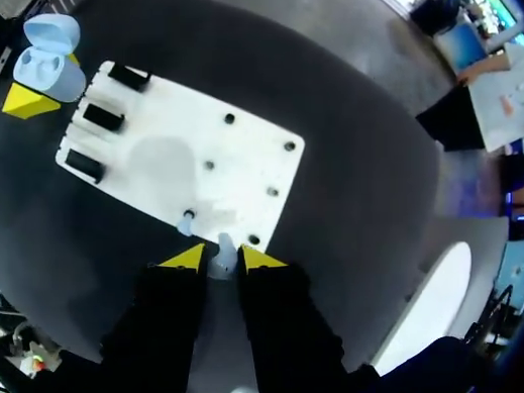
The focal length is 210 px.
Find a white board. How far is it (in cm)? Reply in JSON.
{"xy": [174, 131], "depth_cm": 24.1}
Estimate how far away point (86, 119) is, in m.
0.206
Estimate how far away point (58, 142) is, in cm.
22.2
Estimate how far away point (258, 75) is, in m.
0.268
